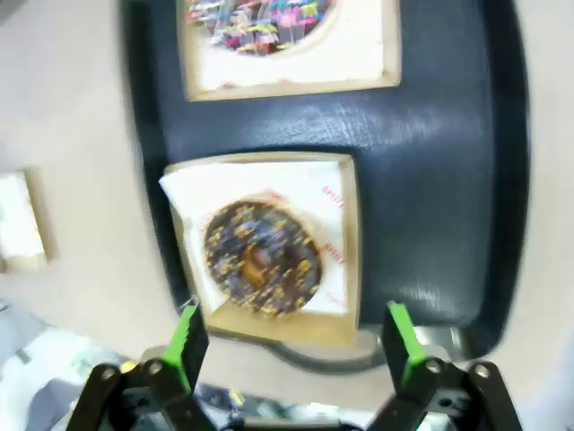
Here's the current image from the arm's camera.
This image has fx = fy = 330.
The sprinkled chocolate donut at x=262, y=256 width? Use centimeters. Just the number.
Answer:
9.1
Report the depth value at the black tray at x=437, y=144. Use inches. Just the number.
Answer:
7.8
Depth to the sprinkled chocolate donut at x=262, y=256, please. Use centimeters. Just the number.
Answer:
23.1
